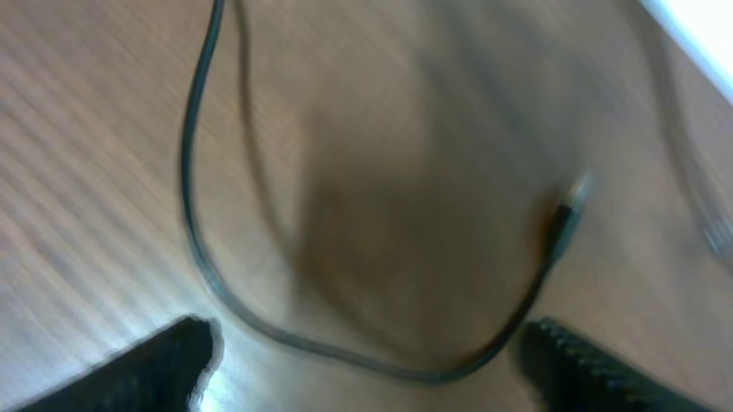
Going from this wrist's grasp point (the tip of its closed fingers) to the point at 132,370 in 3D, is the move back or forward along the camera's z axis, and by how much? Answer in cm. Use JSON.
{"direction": "back", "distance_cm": 2.8}

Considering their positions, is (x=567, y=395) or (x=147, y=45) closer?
(x=567, y=395)

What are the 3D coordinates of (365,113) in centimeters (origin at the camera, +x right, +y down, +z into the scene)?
(-0.2, -4.7, 18.8)

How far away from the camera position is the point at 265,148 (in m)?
0.18

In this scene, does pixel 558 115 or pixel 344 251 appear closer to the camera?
pixel 344 251

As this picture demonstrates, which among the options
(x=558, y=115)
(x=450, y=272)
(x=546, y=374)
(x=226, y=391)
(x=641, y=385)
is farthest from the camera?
(x=558, y=115)

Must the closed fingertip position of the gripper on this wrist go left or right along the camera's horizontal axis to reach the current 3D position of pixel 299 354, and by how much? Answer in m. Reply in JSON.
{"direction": "left", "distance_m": 0.031}

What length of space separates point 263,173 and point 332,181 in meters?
0.03

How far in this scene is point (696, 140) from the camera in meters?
0.22

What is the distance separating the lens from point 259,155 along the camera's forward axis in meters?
0.18

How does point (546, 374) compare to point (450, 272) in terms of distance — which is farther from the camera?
point (450, 272)

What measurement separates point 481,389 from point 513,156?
0.397 ft

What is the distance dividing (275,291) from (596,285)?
6.63 inches

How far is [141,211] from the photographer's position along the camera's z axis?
16.5 centimetres

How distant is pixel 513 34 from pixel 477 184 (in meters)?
0.09

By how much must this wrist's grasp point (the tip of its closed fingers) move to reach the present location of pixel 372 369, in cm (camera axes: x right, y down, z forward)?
(0.3, 4.3, 8.0)

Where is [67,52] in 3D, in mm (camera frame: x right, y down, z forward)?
(-137, -70, 167)

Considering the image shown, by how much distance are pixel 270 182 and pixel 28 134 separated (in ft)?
0.35

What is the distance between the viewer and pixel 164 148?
6.69 inches

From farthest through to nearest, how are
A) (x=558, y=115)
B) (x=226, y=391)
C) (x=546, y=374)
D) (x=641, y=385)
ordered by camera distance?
(x=558, y=115), (x=226, y=391), (x=546, y=374), (x=641, y=385)

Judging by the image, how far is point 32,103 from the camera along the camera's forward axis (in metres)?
0.16

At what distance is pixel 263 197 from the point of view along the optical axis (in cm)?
17.5

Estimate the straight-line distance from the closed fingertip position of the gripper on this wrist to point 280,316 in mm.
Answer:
87

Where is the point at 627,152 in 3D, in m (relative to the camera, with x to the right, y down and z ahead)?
(0.148, -0.031, 0.212)

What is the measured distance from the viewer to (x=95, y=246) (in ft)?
0.53

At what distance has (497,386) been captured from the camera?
0.605ft

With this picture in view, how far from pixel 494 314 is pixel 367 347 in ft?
0.22
